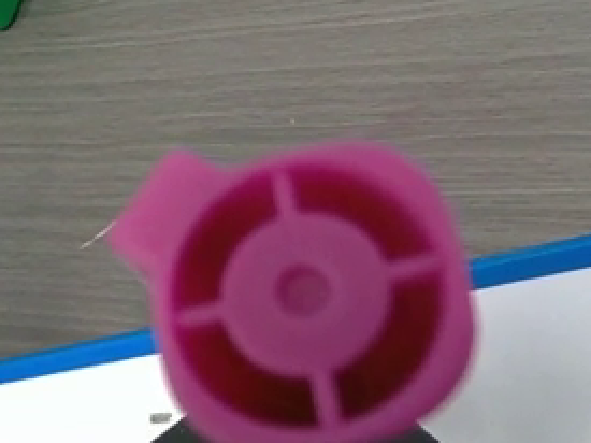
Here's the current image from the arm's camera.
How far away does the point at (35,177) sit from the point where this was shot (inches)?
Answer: Looks like 18.0 inches.
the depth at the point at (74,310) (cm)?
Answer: It's about 40.9 centimetres away.
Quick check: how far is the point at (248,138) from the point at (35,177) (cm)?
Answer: About 12.8 centimetres.
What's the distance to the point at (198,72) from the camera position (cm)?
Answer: I'd estimate 43.9 centimetres.
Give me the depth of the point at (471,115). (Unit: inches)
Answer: About 14.2 inches from the camera.
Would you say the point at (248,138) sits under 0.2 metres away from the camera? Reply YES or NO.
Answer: NO
